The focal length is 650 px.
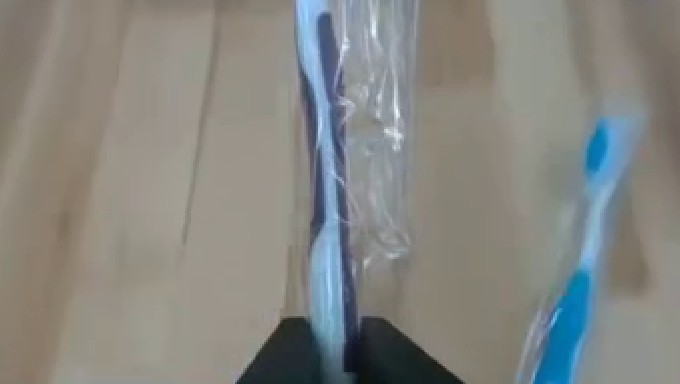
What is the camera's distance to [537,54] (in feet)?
1.003

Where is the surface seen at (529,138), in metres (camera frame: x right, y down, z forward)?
(0.080, -0.022, 0.282)

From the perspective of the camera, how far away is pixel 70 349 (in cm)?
23.8

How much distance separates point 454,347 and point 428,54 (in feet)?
0.459

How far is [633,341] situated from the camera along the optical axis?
236 mm

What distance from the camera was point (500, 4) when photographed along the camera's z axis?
0.323 m

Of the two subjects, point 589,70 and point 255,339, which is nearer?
point 255,339

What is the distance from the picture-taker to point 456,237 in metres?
0.259

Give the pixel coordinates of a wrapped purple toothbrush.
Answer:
(329,162)

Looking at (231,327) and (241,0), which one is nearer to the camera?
(231,327)

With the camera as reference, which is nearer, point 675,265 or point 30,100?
point 675,265

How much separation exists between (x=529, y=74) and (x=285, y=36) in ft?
0.378

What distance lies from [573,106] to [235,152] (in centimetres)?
14.8

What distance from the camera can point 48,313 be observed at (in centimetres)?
24.6

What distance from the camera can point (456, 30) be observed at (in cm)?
31.6

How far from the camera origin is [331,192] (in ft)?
0.338

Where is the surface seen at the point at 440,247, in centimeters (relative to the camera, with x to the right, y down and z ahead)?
(3.9, 2.2, 25.7)

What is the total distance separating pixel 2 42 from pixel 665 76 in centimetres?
31.8
